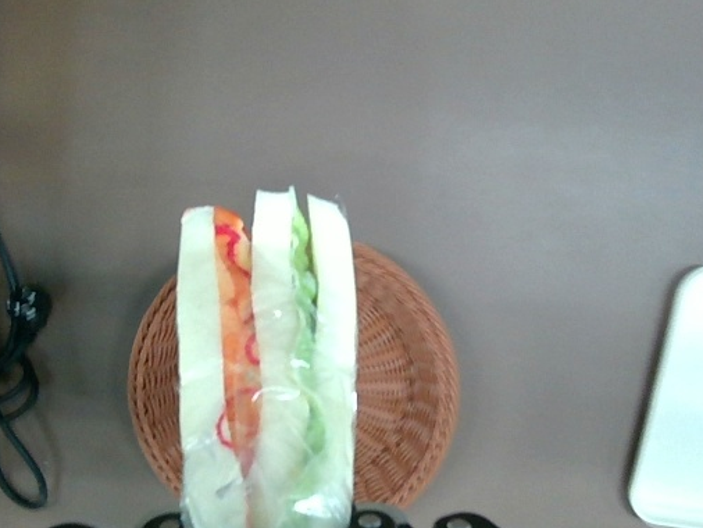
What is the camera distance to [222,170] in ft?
1.676

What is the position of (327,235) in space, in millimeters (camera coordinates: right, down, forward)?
(-7, -8, 158)

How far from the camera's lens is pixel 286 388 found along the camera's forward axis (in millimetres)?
129

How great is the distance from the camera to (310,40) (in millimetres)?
500

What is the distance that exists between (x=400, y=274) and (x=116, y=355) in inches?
11.63

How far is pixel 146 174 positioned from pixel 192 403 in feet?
1.421

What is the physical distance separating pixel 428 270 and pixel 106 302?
315 mm

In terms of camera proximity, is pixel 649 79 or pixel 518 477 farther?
pixel 518 477

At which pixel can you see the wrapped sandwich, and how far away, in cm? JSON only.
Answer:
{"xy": [271, 395], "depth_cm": 12.8}

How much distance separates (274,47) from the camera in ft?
1.644

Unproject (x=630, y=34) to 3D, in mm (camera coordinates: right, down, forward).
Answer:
(252, -208, 493)

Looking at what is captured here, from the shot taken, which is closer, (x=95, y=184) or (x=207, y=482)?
(x=207, y=482)

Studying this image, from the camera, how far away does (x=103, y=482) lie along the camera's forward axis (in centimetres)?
54.3

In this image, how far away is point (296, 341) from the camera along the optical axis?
136mm

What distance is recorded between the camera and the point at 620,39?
49.4cm

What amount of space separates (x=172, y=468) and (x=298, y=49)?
404mm

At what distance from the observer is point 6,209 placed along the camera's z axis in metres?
0.518
